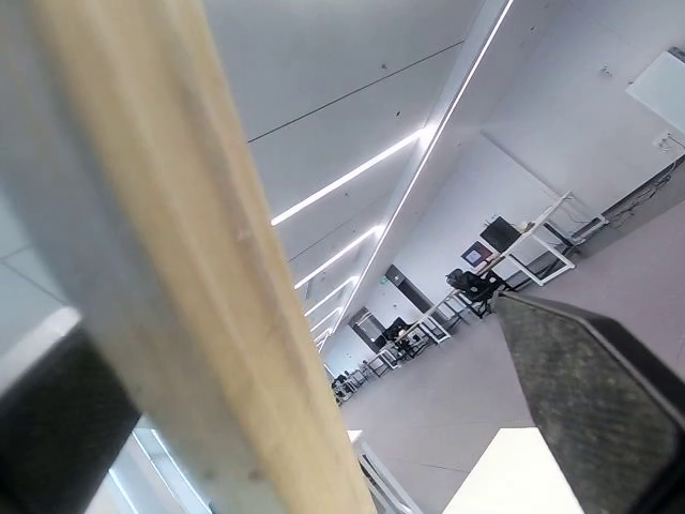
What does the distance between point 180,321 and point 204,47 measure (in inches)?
1.60

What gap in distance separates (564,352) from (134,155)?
0.080 m

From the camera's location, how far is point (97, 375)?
0.196 ft

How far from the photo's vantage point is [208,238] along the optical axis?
4.7 cm

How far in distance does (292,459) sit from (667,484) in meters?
0.057

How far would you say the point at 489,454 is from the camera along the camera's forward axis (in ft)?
2.314

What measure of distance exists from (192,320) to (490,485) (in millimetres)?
751

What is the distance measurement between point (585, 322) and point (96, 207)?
82mm

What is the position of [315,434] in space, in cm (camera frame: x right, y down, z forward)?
(-0.5, 3.0, 6.1)

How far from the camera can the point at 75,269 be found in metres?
0.050

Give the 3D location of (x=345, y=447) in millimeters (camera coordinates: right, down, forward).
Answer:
(1, 36, 68)

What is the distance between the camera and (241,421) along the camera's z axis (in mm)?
53

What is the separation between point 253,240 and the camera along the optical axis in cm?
5.1

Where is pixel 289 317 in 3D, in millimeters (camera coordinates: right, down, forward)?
(-9, 7, 55)

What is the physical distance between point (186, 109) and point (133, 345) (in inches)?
1.49

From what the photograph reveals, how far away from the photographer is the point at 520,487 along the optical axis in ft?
1.800

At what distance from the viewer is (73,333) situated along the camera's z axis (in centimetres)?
5.6

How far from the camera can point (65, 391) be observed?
54 mm
